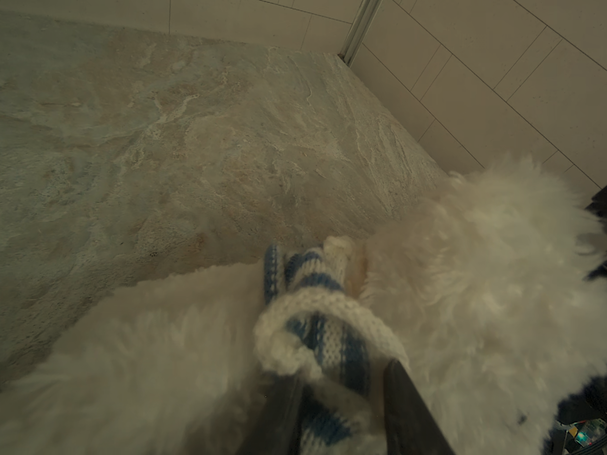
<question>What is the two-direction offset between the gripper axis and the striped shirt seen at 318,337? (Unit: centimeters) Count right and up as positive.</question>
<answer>-0.6, 1.8</answer>
